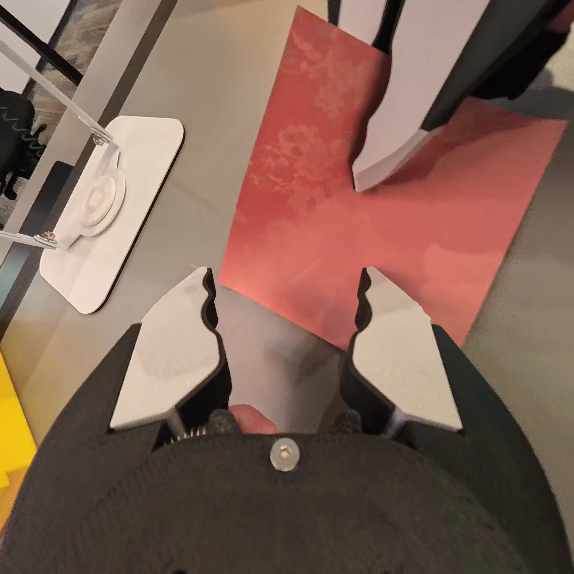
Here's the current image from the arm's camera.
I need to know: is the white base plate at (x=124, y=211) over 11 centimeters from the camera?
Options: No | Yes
Yes
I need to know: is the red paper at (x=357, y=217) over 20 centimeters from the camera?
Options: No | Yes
No
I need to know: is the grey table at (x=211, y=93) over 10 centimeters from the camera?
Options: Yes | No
Yes
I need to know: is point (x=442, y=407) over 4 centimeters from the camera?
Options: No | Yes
Yes
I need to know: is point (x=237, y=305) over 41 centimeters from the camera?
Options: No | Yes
No
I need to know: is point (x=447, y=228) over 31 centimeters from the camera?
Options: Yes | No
No
